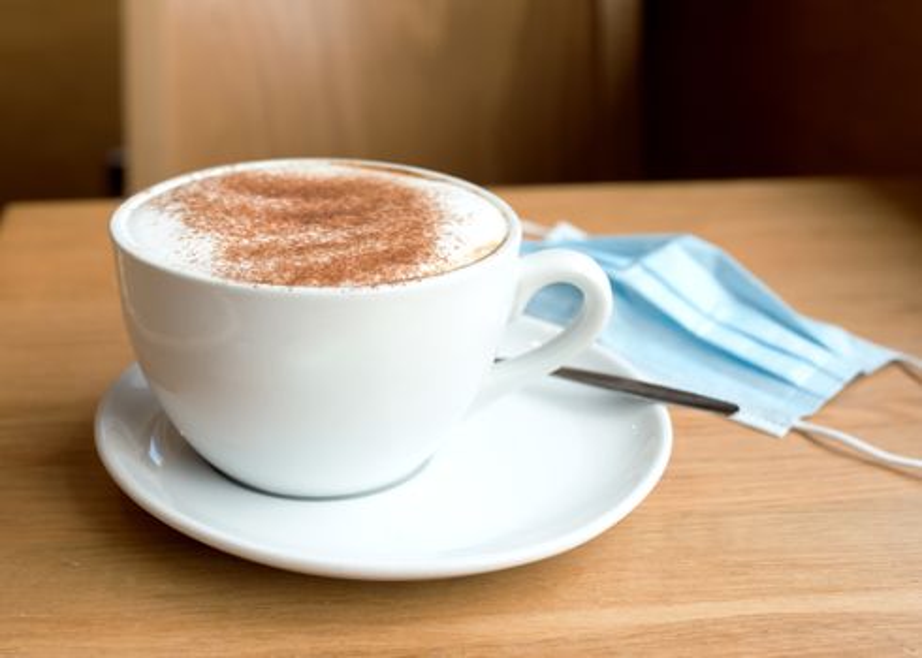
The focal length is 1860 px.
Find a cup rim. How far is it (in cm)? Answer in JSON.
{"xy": [309, 290], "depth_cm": 44.2}
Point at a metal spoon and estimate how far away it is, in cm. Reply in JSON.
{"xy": [646, 390], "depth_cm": 53.1}
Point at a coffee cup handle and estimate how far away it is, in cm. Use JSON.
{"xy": [569, 335], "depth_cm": 50.8}
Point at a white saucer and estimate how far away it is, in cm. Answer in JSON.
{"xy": [429, 516], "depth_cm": 47.3}
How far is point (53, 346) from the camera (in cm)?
58.5
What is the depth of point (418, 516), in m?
0.473
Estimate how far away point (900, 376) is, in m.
0.584
